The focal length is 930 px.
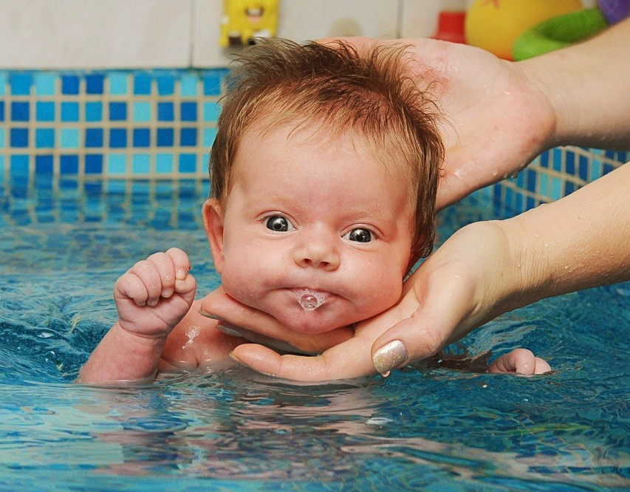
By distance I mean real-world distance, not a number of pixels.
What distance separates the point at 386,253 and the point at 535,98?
0.74m

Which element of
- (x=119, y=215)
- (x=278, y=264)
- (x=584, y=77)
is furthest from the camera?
(x=119, y=215)

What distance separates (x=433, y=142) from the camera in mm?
2014

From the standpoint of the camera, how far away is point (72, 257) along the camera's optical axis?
3105mm

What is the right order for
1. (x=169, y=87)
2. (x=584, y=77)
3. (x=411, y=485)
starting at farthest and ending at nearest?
(x=169, y=87), (x=584, y=77), (x=411, y=485)

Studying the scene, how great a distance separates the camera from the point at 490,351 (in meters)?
2.28

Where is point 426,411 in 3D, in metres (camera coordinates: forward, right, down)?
(1.63, 0.20, 0.29)

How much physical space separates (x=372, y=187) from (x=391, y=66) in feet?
1.51

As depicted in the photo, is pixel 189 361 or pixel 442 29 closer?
pixel 189 361

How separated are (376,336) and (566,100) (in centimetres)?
101

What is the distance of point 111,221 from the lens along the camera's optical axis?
11.9 ft

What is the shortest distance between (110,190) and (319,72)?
2345 mm

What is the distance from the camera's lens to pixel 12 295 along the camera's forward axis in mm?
2594

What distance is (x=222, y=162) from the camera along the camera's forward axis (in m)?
1.98

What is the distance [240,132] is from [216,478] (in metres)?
0.85

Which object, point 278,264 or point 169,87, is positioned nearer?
point 278,264

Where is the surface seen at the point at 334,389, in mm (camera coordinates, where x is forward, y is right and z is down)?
(1745, 36, 269)

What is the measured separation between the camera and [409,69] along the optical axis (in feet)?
7.79

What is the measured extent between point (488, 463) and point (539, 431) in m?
0.19

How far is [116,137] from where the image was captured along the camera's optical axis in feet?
14.3

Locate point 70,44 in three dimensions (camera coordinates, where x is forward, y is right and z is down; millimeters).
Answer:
(4266, -1119, -921)

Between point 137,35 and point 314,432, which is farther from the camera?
point 137,35

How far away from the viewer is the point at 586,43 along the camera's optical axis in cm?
267
